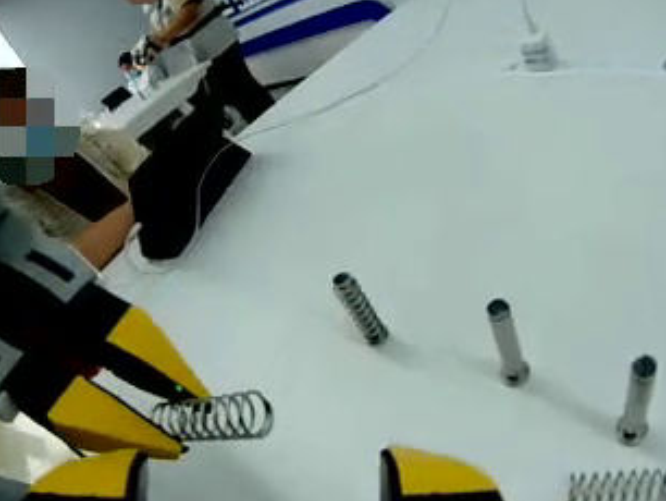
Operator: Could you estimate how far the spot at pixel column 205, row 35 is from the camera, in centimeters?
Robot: 204.1 centimeters
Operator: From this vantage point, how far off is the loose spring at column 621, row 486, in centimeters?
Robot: 15.9 centimeters
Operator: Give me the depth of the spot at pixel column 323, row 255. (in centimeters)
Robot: 40.6 centimeters
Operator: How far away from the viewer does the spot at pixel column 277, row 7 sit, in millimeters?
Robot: 3077 millimeters
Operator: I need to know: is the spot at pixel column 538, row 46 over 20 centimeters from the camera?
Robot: Yes
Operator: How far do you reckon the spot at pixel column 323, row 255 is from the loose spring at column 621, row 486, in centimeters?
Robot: 30.4 centimeters
